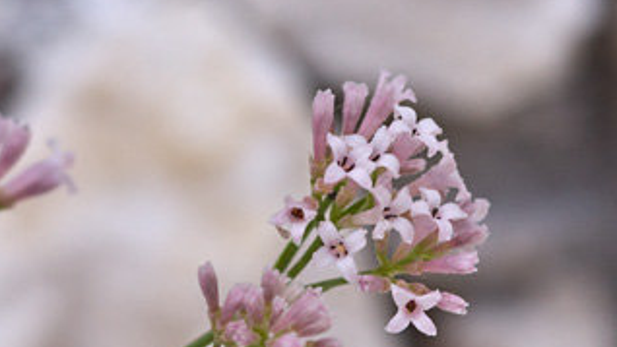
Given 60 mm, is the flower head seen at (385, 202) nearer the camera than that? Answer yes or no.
No
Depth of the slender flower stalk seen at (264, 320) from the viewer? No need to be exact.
It's about 125 mm away.
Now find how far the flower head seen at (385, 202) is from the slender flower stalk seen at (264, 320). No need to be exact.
12 mm
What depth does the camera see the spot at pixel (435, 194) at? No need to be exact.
That's 123 mm.
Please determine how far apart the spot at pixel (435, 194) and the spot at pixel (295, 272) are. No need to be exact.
roughly 11 mm
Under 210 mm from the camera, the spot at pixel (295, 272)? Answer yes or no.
Yes
